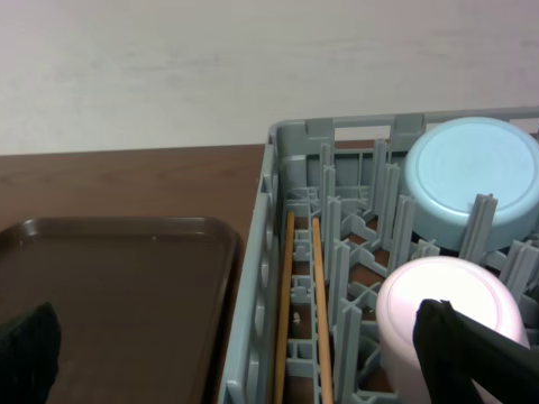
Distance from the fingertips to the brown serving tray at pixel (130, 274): 29.7 centimeters.
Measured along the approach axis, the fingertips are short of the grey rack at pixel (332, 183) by 28.1 centimeters.
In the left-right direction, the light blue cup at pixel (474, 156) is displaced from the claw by 19.8 centimeters right.
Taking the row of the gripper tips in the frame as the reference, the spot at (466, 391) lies below it.
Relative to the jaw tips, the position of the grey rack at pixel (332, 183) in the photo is higher.
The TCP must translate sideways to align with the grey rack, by 10.7 centimeters right.
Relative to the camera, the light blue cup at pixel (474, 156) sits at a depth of 29.3 centimeters.
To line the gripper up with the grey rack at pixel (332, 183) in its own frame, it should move 10.7 centimeters right and 7.0 centimeters down.
